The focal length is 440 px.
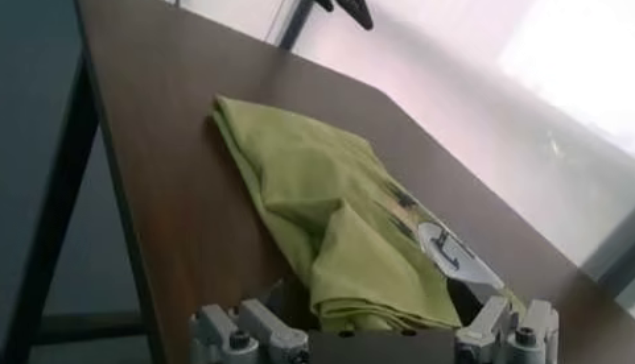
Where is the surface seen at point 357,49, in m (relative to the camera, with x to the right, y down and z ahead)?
(0.112, -0.368, 1.209)

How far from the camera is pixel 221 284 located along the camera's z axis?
0.787 feet

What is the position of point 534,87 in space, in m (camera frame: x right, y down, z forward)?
(0.430, -0.187, 0.834)

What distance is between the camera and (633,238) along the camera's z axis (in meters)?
0.675

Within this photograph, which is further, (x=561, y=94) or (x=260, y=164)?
(x=561, y=94)

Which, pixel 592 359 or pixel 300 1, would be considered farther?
pixel 300 1

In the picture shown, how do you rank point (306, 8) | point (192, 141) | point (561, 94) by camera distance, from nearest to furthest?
point (192, 141), point (561, 94), point (306, 8)

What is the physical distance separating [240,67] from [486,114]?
0.556m

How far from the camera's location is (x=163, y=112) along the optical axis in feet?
1.204

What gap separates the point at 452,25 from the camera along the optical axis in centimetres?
99.4

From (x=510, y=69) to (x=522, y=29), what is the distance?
8.2 cm

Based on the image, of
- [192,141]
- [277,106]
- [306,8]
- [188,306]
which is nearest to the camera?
[188,306]

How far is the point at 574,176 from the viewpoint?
0.753 meters

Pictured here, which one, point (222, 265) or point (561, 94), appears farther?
point (561, 94)

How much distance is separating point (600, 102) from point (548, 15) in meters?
0.208

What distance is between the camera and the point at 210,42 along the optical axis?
59.6cm

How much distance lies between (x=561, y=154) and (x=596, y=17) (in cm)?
25.3

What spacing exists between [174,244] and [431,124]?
83.2cm

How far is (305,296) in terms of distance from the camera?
0.269 meters

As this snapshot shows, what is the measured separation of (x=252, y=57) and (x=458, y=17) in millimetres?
573

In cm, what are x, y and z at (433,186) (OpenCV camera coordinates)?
(15.2, 0.6, 55.8)

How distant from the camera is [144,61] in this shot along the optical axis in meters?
0.435

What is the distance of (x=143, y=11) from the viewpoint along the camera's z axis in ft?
1.842
